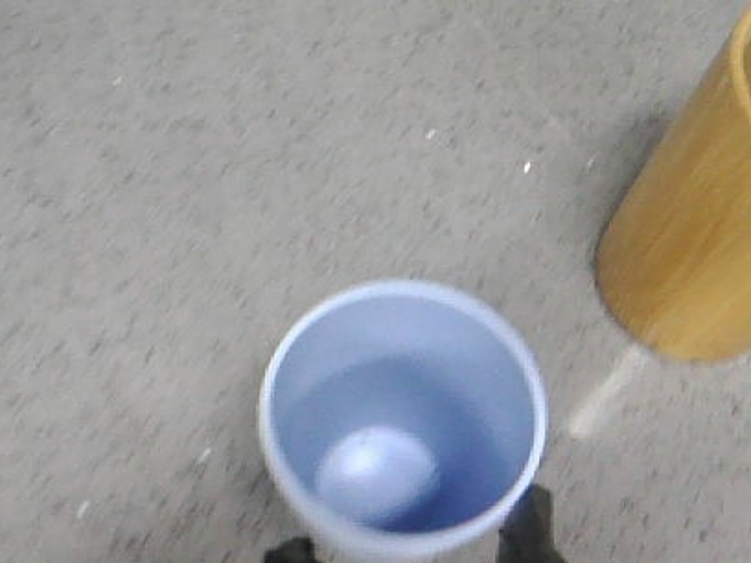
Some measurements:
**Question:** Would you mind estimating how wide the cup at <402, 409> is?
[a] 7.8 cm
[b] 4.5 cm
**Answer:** a

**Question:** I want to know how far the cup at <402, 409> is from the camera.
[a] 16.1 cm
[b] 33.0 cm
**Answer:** b

